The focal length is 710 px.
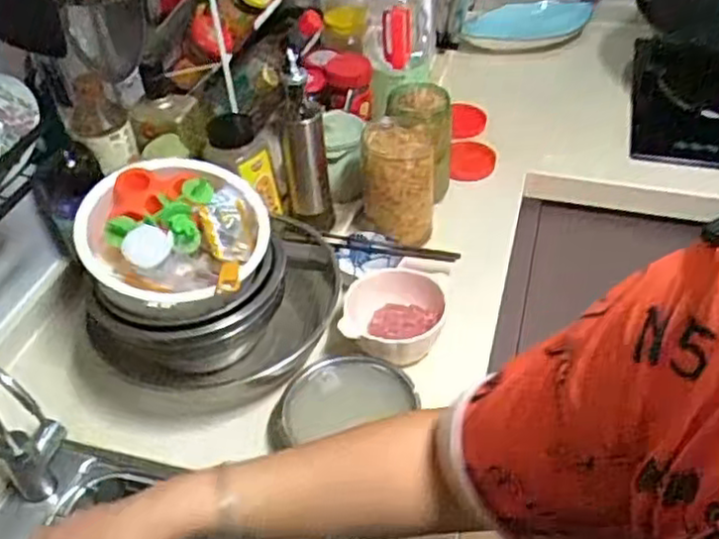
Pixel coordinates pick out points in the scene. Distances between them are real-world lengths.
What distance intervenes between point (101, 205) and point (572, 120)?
0.944m

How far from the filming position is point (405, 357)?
2.764 ft

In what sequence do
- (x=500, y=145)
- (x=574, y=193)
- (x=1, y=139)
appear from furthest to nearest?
(x=500, y=145) > (x=574, y=193) > (x=1, y=139)

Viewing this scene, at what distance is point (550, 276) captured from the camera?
123.0 centimetres

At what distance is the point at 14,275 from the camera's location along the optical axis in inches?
35.53

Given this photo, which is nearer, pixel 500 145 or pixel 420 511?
pixel 420 511

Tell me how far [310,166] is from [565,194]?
41.4cm

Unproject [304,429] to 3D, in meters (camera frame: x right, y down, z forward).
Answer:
(-0.063, 0.182, 0.809)

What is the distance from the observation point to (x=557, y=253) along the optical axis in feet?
3.944

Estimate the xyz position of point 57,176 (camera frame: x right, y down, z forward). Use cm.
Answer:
(-36.6, -11.2, 86.1)

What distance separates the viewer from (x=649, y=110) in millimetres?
1266

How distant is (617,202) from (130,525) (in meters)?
0.913

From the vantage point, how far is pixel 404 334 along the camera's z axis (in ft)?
2.761

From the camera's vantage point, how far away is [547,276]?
123.0 centimetres

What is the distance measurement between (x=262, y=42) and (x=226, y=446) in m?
0.600

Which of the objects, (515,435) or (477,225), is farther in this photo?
(477,225)

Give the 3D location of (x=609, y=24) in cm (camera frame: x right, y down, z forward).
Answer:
(50.4, -49.4, 143.0)

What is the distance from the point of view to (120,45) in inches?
36.16

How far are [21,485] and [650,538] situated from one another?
27.03 inches

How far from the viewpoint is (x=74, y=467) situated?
80.6 centimetres

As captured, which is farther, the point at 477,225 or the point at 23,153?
the point at 477,225

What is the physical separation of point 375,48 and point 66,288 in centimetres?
64.1

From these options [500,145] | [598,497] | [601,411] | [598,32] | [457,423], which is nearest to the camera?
[601,411]
